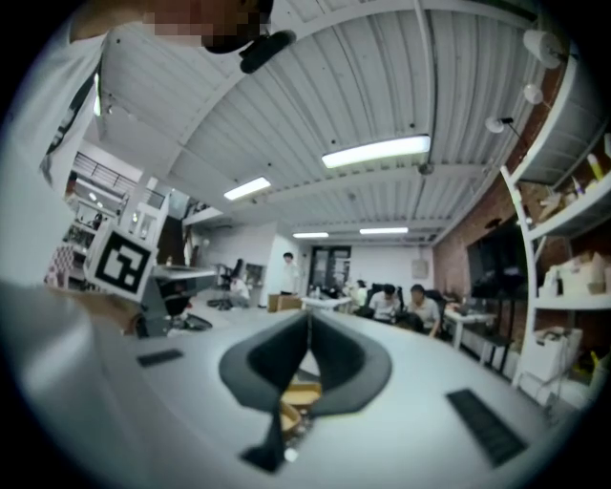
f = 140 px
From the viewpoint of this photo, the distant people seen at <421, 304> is 164.5 cm away.
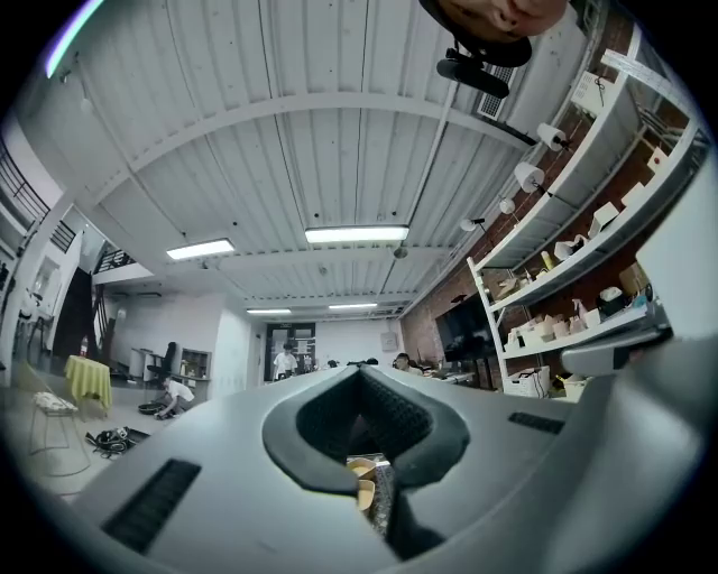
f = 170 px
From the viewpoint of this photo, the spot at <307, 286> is 391.6 cm away.
